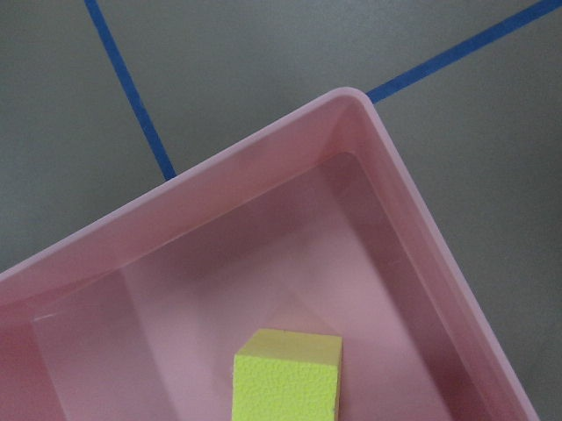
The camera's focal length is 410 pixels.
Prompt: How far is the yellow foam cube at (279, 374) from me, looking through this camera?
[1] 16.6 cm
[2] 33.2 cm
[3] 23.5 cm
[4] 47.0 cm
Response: 3

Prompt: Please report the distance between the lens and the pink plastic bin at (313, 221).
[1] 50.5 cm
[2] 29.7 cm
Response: 2

